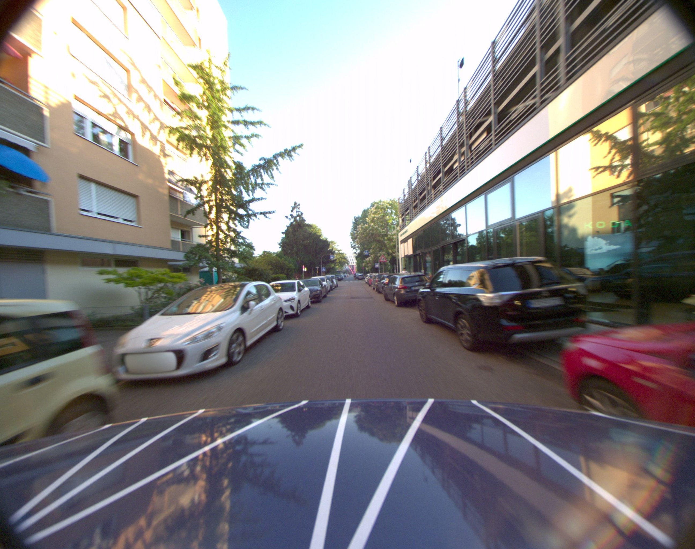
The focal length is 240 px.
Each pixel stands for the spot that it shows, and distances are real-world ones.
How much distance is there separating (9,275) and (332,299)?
13.0 metres

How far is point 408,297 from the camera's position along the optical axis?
10504mm

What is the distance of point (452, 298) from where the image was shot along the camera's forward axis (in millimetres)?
5089

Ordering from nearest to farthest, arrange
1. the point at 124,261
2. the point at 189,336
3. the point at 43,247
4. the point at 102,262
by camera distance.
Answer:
the point at 189,336
the point at 43,247
the point at 102,262
the point at 124,261

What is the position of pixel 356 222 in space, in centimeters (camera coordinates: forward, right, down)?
(6794, 205, -1517)

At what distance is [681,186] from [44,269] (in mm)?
29123

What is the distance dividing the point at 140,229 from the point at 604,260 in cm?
2785

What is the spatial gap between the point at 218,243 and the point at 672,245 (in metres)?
26.5

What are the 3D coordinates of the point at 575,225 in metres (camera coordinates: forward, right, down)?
(27.79, 25.77, -5.85)

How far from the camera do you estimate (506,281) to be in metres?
5.61

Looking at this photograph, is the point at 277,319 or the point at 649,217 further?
the point at 649,217

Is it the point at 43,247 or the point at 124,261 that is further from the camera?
the point at 124,261

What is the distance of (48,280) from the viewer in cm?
767

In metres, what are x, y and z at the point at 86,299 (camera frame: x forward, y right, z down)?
(8.74, -9.38, 0.78)

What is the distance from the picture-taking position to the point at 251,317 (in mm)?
5265

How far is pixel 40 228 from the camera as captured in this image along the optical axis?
7.13m

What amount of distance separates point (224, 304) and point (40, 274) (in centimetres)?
728

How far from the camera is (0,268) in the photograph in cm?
661

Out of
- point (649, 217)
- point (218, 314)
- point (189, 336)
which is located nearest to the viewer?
point (189, 336)

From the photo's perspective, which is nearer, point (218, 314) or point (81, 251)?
point (218, 314)

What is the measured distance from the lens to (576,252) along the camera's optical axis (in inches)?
880

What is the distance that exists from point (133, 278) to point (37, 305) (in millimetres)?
2320

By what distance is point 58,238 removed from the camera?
25.9ft
